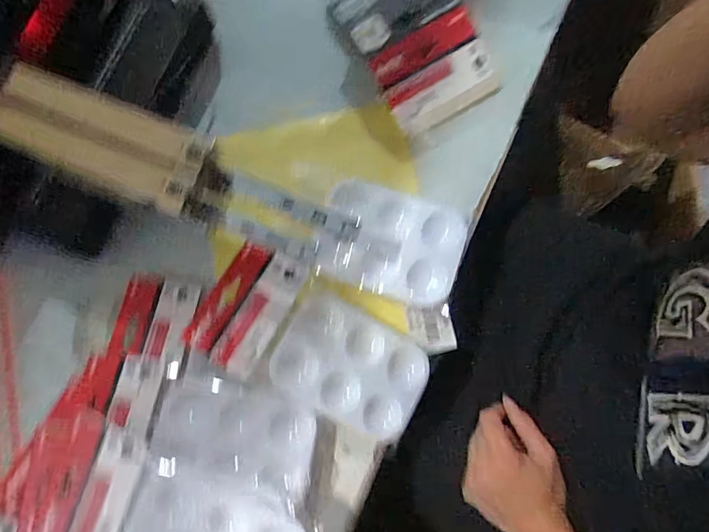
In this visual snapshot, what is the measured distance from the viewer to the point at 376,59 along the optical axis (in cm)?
40.6

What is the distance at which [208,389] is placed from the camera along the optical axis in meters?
0.36

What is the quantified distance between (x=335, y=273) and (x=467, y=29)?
0.815ft

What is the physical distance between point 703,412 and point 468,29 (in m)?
0.34

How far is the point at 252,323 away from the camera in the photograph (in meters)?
0.38

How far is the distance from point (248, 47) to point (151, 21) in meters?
0.09

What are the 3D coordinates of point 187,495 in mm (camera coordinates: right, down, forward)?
(-121, 166, 333)

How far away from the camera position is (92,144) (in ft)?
1.08

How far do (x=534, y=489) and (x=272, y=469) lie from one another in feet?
0.72

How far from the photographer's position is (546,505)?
1.257 ft

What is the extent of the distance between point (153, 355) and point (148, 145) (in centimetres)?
17.0

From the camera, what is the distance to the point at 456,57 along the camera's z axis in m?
0.41

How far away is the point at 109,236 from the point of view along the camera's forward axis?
1.304 feet

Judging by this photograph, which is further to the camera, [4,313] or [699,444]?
[4,313]

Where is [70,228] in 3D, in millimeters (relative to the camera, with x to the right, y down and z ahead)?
(-239, -32, 389)

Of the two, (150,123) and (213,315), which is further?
(213,315)

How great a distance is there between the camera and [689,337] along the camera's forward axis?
0.27 metres

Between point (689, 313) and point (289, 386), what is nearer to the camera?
point (689, 313)

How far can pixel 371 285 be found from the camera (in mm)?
396

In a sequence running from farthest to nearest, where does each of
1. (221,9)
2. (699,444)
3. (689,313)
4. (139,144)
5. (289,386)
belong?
1. (221,9)
2. (289,386)
3. (139,144)
4. (689,313)
5. (699,444)

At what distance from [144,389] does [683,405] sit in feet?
1.21

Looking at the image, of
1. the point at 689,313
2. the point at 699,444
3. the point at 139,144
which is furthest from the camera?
the point at 139,144

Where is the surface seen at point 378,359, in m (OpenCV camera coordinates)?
(0.020, 0.079, 0.388)
